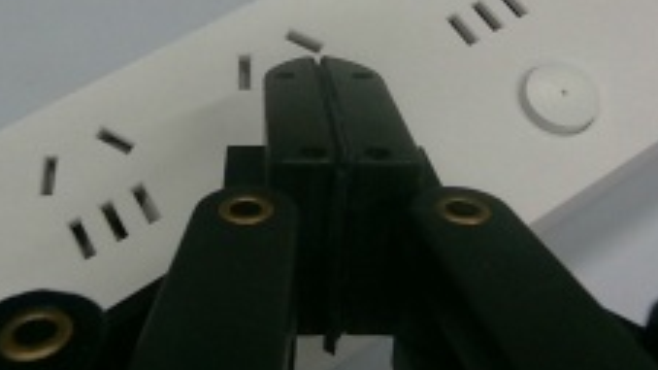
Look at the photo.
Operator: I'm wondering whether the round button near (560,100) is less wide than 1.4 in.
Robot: yes
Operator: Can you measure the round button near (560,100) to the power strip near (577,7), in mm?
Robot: ~23 mm
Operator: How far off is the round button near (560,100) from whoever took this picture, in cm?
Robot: ~11.8 cm
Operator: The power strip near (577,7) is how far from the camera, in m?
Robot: ~0.128 m
